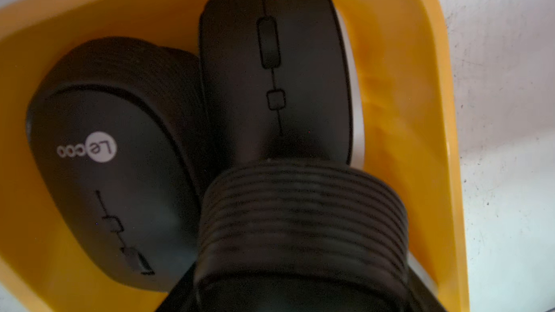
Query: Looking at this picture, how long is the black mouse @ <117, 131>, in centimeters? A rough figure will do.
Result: Estimated 9 centimeters.
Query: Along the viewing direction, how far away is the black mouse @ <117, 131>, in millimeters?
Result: 82 millimeters, roughly.
